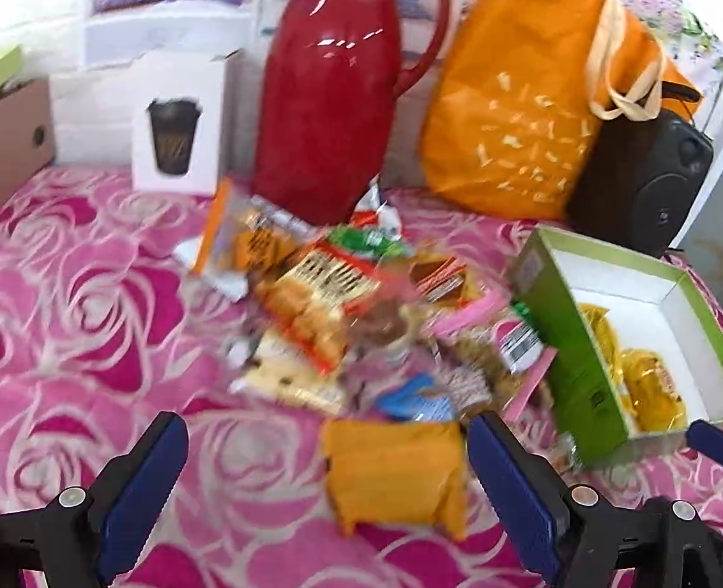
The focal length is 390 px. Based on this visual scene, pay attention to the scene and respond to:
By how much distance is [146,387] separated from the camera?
0.21 m

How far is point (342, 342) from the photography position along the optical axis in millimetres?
239

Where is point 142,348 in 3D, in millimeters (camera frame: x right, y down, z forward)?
(-144, 36, 230)

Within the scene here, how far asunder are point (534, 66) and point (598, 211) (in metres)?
0.21

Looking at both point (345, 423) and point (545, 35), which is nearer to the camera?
point (345, 423)

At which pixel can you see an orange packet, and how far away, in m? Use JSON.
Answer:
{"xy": [395, 474], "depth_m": 0.187}

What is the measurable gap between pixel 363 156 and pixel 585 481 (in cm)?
33.7

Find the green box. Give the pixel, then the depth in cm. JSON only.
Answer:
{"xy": [553, 337], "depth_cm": 29.4}

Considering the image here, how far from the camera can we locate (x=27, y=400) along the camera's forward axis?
17.7 centimetres

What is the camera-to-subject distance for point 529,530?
6.9 cm

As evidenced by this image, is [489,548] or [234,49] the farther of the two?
[234,49]

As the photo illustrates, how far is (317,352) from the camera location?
9.16 inches

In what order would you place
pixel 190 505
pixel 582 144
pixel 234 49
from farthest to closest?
pixel 582 144, pixel 234 49, pixel 190 505

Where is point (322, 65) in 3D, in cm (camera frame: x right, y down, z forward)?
(-2.9, -19.4, 29.3)

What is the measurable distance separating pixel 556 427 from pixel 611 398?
0.205ft

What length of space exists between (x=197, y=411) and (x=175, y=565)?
94 millimetres

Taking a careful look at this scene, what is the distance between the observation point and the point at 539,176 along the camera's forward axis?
0.42 meters

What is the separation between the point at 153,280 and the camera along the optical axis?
0.27 meters

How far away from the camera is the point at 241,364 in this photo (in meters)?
0.23
